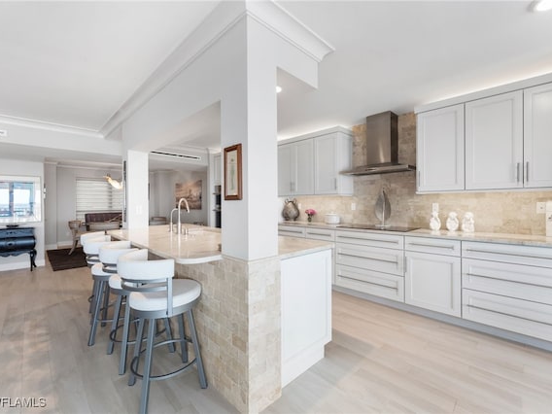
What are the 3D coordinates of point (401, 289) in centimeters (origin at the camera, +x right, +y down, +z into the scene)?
(154, 100, 310)

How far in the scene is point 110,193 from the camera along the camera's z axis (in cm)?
943

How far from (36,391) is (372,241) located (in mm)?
3396

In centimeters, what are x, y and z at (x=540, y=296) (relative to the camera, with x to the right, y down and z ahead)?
(238, 81, 221)

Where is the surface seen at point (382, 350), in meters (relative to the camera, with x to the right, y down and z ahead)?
(0.96, 1.29, 2.29)

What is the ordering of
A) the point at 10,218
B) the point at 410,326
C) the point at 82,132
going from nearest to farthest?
the point at 410,326 → the point at 82,132 → the point at 10,218

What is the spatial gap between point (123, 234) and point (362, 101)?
3.35 metres

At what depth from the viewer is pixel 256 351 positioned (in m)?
1.63

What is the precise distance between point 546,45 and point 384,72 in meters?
1.24

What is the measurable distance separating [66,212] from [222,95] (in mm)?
9046

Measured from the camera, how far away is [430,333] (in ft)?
8.46

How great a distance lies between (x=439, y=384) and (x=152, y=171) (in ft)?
33.0

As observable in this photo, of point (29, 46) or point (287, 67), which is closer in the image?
point (287, 67)

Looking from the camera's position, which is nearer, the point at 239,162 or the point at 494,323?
the point at 239,162

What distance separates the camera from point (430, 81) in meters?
2.62

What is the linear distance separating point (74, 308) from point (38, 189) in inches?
149

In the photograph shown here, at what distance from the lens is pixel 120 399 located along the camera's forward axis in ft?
5.94

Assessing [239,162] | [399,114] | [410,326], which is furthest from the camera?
[399,114]

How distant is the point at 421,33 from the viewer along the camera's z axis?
1.88 meters

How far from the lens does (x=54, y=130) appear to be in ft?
14.1

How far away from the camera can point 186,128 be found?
274cm

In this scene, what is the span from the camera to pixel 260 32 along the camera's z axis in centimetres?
168

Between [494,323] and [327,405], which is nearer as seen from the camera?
[327,405]
